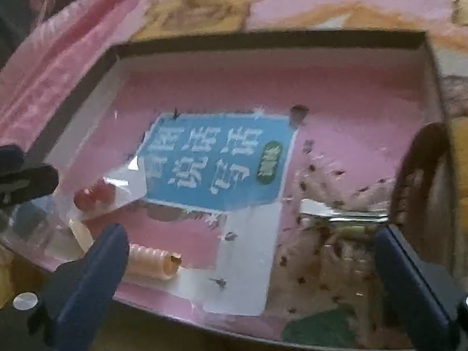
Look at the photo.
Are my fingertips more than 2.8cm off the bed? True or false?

true

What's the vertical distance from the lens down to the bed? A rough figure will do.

~19cm

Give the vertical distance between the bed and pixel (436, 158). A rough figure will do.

~3cm

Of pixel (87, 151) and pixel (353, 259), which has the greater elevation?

pixel (353, 259)

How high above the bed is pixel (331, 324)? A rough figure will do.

~2cm

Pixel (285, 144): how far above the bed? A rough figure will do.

~0cm

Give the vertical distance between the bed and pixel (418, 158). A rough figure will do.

~4cm

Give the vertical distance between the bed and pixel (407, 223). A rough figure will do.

~3cm

